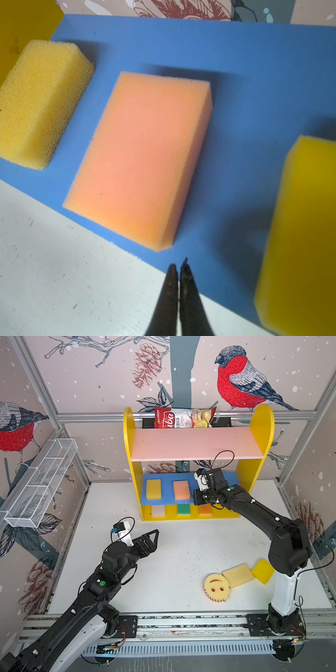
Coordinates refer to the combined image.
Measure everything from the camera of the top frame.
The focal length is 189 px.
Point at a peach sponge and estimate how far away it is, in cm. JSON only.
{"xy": [143, 157], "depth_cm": 11.7}
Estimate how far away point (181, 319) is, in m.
0.07
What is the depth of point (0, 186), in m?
0.38
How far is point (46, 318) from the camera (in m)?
0.28
